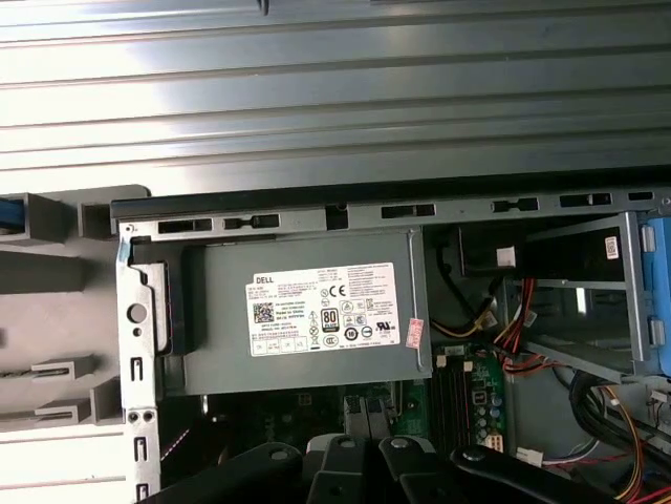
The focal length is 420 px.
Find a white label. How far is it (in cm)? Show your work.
Pixel: (327, 309)
Endpoints: (249, 315), (396, 303)
Size in the image = √((396 − 249)² + (315 − 303)²) = 147 px
Actual size ≈ 7.6 cm
Distance = focal length × actual size ÷ size in the image = 420 × 7.6 ÷ 147 = 21.7 cm
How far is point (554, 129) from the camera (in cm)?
37.9
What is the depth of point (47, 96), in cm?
37.7
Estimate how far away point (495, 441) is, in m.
0.339
